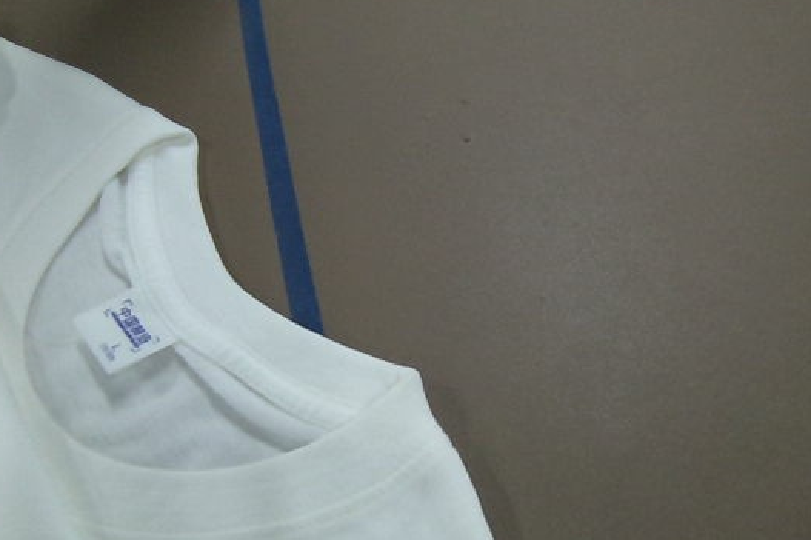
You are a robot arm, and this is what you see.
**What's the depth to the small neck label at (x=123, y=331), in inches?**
Looks like 9.6 inches.

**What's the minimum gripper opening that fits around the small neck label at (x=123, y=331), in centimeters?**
Close to 2.5 centimeters.

